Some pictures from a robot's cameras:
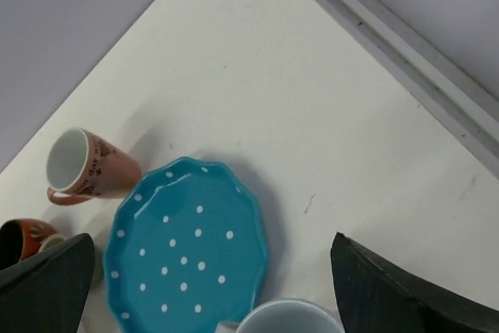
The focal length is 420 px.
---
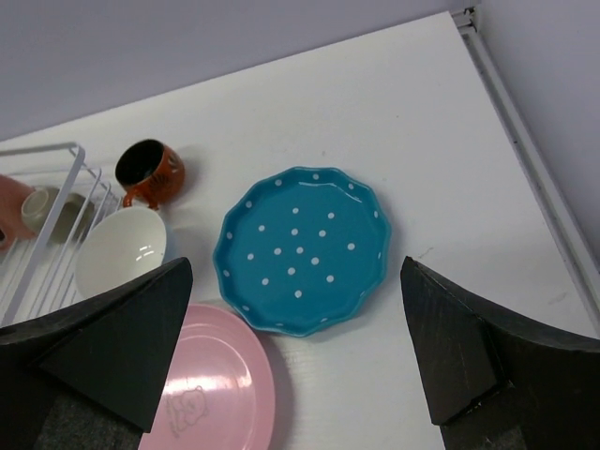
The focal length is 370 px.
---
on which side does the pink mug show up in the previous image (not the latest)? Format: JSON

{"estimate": "left"}

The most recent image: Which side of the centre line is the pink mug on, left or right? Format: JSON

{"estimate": "left"}

